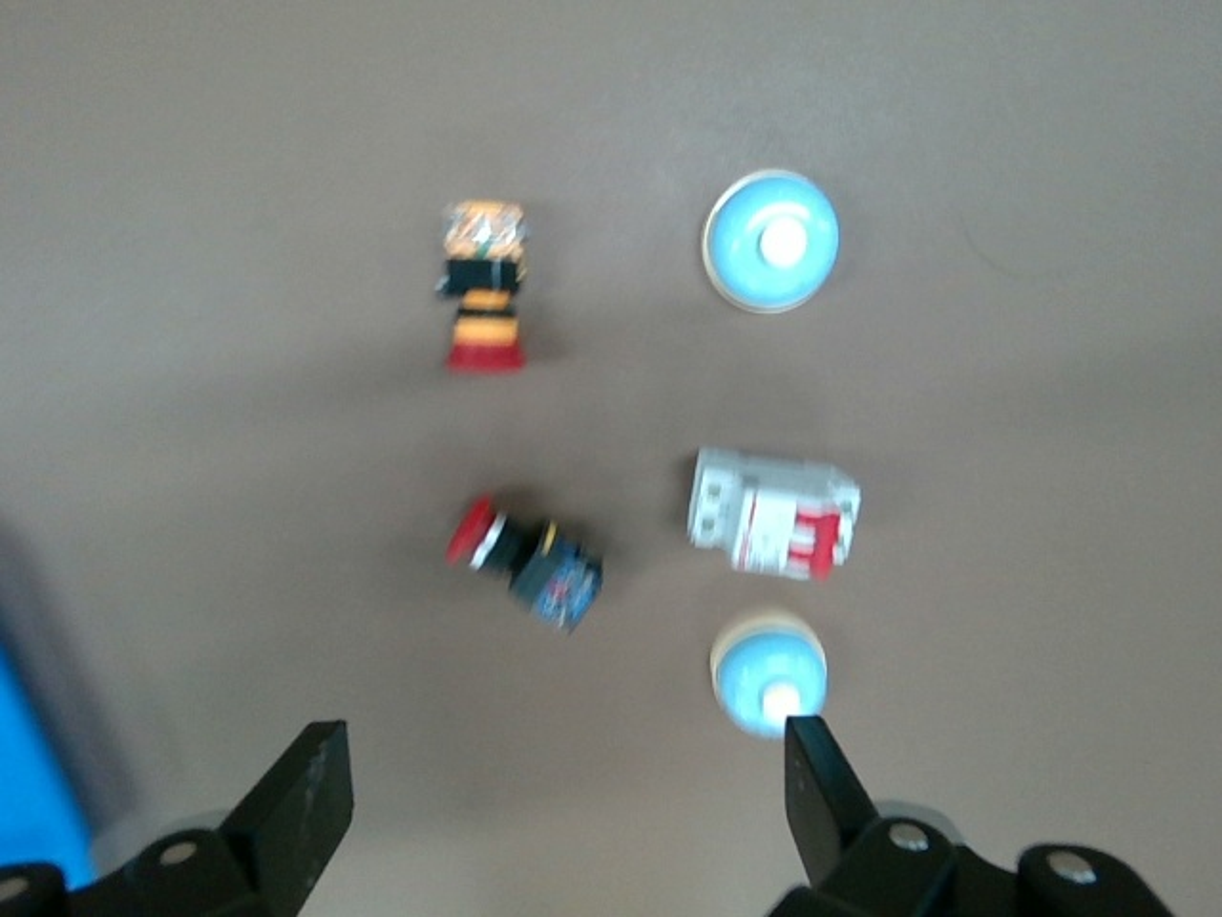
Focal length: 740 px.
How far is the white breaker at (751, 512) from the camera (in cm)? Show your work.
Real size ~ 7.8 cm
Edge pixels: (690, 504), (852, 527)
Size in pixels = sqrt((852 - 690)**2 + (527 - 504)**2) = 164 px
Distance = focal length * real size / size in pixels = 740 * 7.8 / 164 = 35.2 cm
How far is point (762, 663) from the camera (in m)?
0.391
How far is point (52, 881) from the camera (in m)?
0.098
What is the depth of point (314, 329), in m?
0.375
